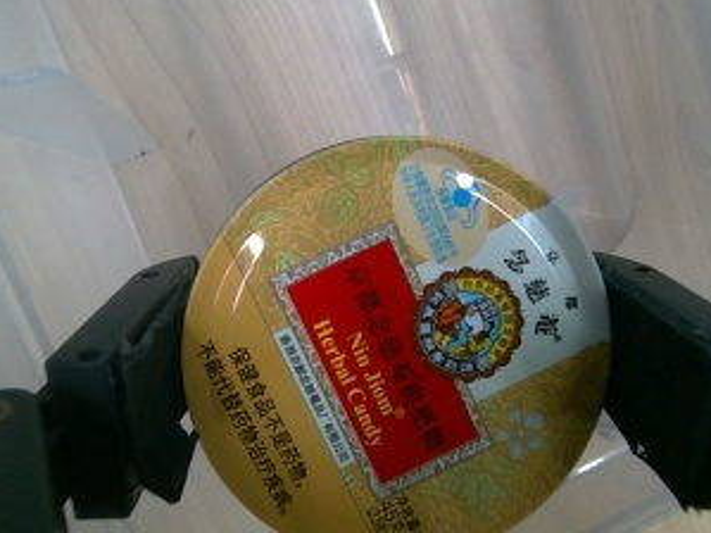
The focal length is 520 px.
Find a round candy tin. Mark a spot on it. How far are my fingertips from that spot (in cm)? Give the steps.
Where the fingertips would meet: pixel (387, 277), depth ≈ 11.2 cm
Round candy tin: pixel (398, 334), depth ≈ 7.9 cm
Forward = object depth - fingertip depth = 7.9 - 11.2 = -3.3 cm
Right of the fingertips ≈ -0.1 cm
Down from the fingertips ≈ 0.7 cm
Distance = √(forward² + right² + down²) = √((-3.3)² + (-0.1)² + 0.7²) = 3.4 cm
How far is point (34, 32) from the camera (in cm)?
15.4
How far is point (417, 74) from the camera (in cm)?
17.7
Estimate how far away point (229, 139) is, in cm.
16.7
